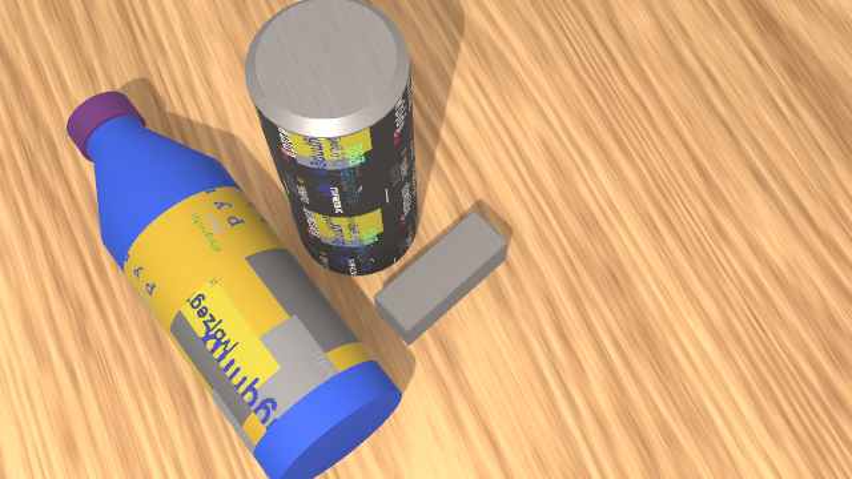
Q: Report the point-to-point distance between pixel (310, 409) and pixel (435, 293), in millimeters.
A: 79
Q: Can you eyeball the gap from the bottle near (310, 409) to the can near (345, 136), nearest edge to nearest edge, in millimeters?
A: 9
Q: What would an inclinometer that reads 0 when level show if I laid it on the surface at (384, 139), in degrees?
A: 90
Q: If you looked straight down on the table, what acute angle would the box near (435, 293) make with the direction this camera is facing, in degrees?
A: 49
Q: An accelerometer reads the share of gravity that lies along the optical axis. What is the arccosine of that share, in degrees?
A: 22
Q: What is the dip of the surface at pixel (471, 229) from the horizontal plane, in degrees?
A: 0
